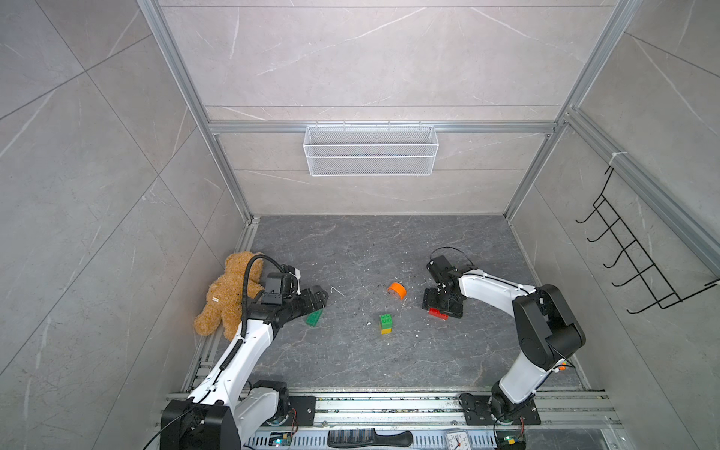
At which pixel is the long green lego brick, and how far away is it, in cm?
(312, 318), 90.8 cm
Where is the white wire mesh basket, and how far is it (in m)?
(328, 155), 0.955 m
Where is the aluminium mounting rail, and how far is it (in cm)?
(575, 409), 76.6 cm
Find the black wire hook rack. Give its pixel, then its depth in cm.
(662, 296), 59.4 cm
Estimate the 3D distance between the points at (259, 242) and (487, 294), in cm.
90.0
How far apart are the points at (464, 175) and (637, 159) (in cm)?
51.0
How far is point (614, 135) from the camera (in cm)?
76.3
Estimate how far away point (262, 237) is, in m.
1.163
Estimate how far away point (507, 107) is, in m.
0.904
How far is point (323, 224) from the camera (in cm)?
120.7
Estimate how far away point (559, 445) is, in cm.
70.3
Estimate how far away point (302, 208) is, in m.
1.241
